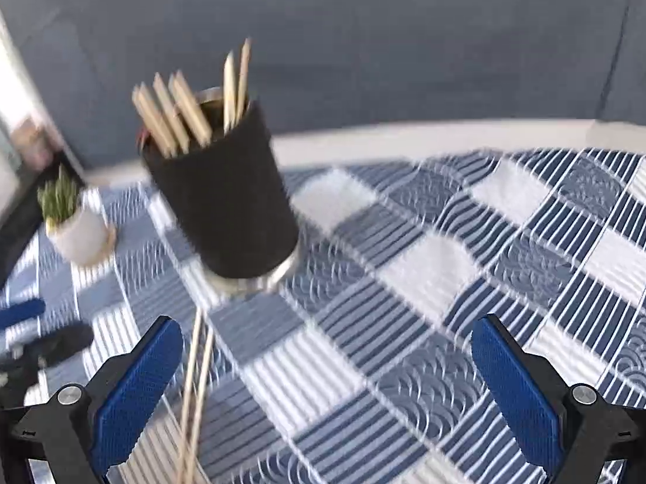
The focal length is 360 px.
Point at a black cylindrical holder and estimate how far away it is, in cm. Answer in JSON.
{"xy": [223, 191], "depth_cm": 26.2}
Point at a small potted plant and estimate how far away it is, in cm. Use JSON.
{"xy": [77, 231], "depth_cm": 37.2}
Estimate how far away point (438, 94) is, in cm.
42.9
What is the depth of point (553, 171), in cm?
35.2
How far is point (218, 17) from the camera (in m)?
0.384
